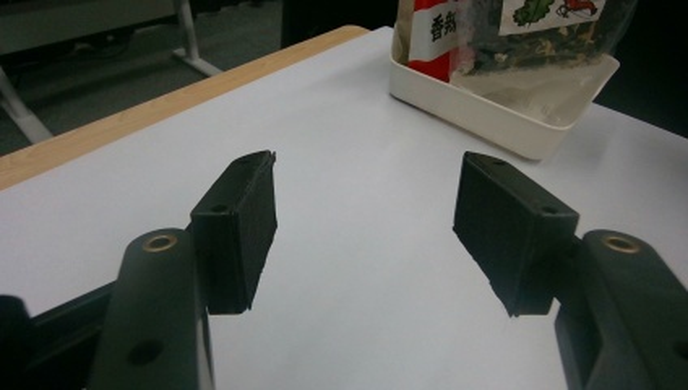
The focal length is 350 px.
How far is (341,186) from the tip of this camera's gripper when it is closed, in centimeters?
23.4

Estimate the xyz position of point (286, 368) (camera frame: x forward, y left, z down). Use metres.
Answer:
(0.220, 0.036, 0.108)

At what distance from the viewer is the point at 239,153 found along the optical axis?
1.175ft

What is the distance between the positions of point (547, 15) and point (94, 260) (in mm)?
452

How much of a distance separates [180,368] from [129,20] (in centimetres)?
190.4

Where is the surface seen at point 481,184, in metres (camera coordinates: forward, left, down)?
(0.097, -0.038, -0.003)

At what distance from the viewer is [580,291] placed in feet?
0.232

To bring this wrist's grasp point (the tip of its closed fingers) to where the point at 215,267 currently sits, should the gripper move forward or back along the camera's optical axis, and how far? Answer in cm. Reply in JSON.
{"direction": "back", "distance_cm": 2.9}

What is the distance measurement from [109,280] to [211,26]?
2315 millimetres

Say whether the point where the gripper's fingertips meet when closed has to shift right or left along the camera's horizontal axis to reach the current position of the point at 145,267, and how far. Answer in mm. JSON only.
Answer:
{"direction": "left", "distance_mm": 42}

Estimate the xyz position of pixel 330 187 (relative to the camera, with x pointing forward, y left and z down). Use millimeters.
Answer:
(338, 13, -7)

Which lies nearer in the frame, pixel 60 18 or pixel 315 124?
pixel 315 124

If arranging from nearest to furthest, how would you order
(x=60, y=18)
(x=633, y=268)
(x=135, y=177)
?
(x=633, y=268)
(x=135, y=177)
(x=60, y=18)

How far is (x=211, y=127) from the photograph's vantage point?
15.15 inches

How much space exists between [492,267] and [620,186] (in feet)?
1.310

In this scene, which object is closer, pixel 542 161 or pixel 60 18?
pixel 542 161

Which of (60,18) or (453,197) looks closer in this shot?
(453,197)

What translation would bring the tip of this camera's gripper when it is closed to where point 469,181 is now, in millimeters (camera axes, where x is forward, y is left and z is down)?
(-5, -32, 1)

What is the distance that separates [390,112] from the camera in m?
0.443

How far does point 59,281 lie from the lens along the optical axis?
0.243 meters

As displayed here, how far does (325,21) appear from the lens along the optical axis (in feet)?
4.846

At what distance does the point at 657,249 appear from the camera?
0.326 m

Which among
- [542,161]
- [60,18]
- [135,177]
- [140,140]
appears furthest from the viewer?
[60,18]

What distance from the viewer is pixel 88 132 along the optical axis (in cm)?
38.3

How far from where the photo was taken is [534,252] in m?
0.079

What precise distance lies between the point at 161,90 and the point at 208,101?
1441 mm

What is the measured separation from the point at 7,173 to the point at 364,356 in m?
0.363
